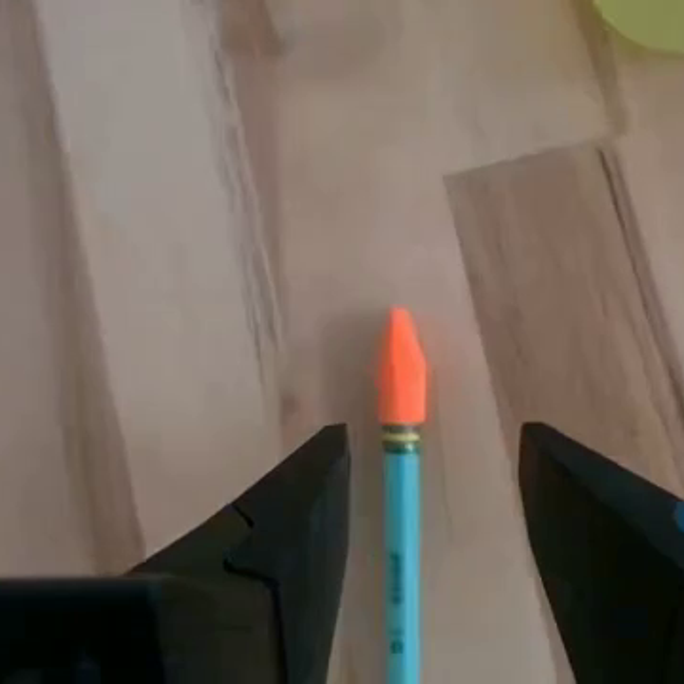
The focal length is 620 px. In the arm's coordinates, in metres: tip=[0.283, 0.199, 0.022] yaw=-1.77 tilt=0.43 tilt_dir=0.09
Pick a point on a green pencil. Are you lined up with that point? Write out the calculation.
Green pencil: at (398, 512)
Where the gripper would land: (450, 432)
Offset right in the image: about -0.011 m
Offset up in the image: about -0.016 m
Image right, in the arm's axes = (cos(yaw), sin(yaw)) = (cos(-1.77), sin(-1.77)) = (-0.198, -0.980)
Image up, in the arm's axes = (-sin(yaw), cos(yaw)) = (0.980, -0.198)
Move = offset right * image right + offset up * image up = -0.011 * (-0.198, -0.980) + (-0.016) * (0.980, -0.198) = (-0.014, 0.014) m
New position = tip + move = (0.283, 0.199) + (-0.014, 0.014) = (0.269, 0.213) m
Distance to move = sqrt((-0.014)^2 + 0.014^2) = 0.01980 m
Lined up (within 0.02 m)? 0.01980 < 0.02, so yes
